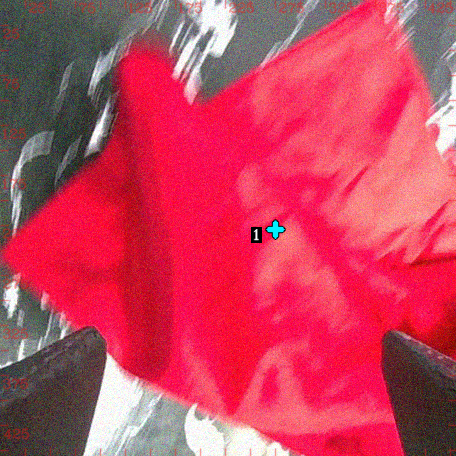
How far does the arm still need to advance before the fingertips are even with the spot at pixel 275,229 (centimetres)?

Roughly 7.5cm

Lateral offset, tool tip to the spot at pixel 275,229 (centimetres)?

1.2cm to the right

